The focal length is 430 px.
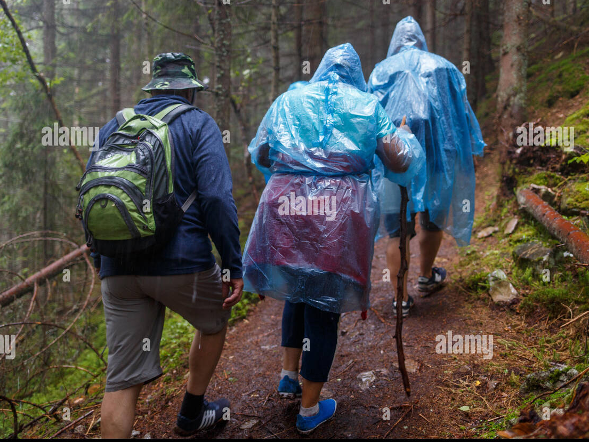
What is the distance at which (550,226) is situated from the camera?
3.58 meters

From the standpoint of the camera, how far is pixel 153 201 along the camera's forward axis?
202 cm

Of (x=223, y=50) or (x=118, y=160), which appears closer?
(x=118, y=160)

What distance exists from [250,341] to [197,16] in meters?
7.04

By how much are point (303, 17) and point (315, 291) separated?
25.0 feet

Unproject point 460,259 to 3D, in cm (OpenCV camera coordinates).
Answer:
(190, 44, 484)

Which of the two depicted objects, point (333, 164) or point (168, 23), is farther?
point (168, 23)

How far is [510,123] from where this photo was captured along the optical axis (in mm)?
5372

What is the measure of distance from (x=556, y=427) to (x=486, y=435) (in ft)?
2.72

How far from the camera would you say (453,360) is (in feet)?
9.92

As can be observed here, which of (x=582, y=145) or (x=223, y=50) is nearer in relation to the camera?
(x=582, y=145)

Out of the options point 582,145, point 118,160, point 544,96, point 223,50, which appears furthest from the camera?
point 544,96

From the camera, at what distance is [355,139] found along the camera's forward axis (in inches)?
92.3

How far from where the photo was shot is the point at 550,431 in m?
1.50

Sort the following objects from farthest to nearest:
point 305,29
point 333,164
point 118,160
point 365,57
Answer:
point 365,57 → point 305,29 → point 333,164 → point 118,160

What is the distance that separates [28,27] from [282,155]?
13970 millimetres

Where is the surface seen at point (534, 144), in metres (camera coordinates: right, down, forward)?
(2.71, -0.86, 4.79)

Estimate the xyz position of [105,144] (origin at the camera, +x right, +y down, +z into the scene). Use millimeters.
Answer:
(-904, -365, 2104)

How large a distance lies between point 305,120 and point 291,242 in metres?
0.68

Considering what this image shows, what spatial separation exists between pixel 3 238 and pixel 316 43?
7460 mm

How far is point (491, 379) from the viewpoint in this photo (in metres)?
2.68

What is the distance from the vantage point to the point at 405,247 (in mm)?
3035
